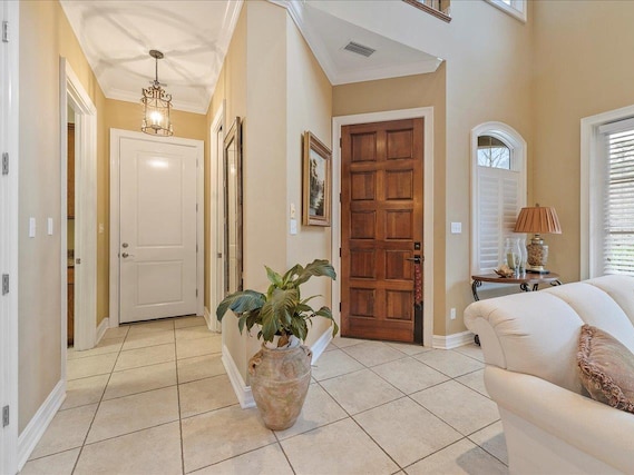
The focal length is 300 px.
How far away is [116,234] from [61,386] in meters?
2.00

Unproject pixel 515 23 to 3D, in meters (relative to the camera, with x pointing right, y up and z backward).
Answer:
(2.45, 2.64, -3.57)

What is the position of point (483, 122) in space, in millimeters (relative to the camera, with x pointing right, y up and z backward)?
(1853, 1279, -3240)

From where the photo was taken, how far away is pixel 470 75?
3194mm

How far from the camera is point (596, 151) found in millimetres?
3143

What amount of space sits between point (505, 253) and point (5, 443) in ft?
13.8

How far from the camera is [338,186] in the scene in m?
3.32

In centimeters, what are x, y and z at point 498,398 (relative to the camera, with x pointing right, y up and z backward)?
(76, -67, -122)

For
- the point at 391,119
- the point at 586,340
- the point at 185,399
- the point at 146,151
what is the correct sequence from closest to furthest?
the point at 586,340, the point at 185,399, the point at 391,119, the point at 146,151

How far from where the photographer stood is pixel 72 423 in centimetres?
190

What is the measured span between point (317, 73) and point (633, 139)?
328cm

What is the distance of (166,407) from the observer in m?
2.05

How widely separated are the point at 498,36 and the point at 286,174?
3268mm

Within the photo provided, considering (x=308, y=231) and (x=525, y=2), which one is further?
(x=525, y=2)

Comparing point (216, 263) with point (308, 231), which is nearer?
point (308, 231)

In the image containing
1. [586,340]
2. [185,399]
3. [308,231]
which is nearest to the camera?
[586,340]

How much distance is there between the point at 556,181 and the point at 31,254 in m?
4.83

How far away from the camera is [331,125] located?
10.9 feet

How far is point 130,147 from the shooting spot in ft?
12.4

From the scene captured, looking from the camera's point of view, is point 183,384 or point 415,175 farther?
point 415,175

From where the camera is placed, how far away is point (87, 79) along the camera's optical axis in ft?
9.79

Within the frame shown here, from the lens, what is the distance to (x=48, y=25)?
2.06 metres

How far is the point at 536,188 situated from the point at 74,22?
495 centimetres
